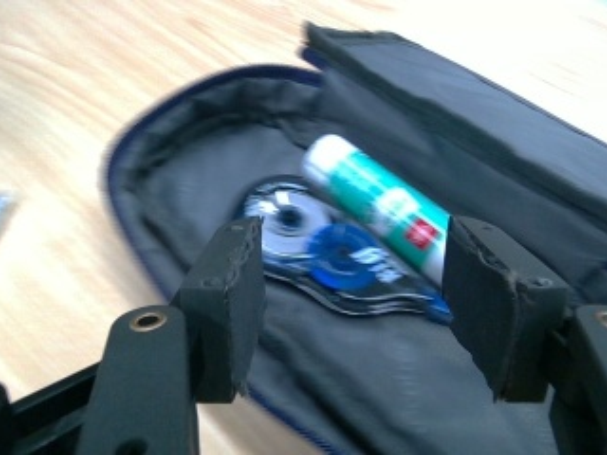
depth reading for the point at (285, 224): 7 inches
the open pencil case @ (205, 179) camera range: 8 inches
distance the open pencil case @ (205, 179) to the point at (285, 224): 2 inches
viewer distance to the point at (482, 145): 6 inches
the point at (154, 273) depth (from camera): 6 inches
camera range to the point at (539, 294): 3 inches
